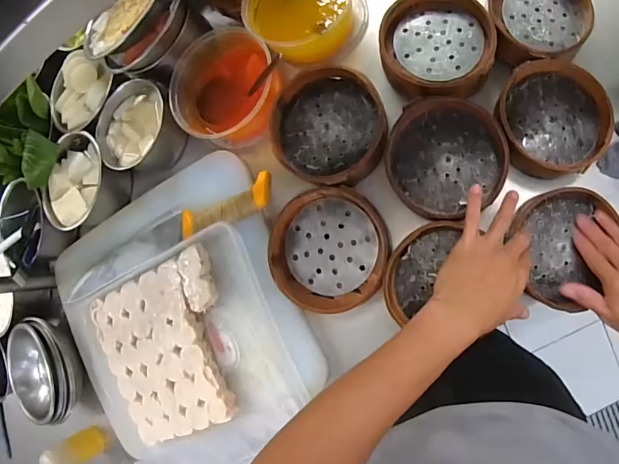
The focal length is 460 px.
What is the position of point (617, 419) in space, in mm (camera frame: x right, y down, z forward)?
(916, 602, 1092)

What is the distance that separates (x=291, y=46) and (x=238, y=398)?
45.2cm

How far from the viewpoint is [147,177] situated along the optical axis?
0.68m

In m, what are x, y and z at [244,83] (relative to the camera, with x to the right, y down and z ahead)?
(-0.099, -0.195, 0.595)

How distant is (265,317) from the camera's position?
564mm

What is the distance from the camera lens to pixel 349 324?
0.56 meters

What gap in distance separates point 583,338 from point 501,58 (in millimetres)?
1096

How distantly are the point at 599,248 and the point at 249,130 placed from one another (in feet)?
1.55

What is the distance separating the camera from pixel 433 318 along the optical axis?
37.8 centimetres

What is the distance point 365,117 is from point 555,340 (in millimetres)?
1107

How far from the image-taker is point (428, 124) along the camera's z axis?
0.53m

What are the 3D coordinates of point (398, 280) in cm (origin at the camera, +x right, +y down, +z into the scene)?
(10.5, 5.7, 53.2)

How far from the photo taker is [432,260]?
51.9 centimetres

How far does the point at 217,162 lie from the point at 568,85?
0.47m

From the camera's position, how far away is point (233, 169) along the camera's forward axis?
606 mm

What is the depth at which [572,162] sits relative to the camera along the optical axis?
0.48m

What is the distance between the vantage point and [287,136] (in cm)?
57.2
